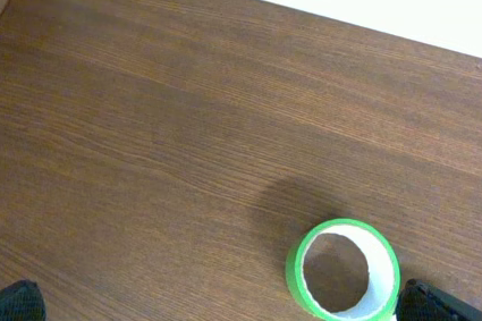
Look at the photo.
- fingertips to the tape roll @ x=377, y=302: 0.275 meters
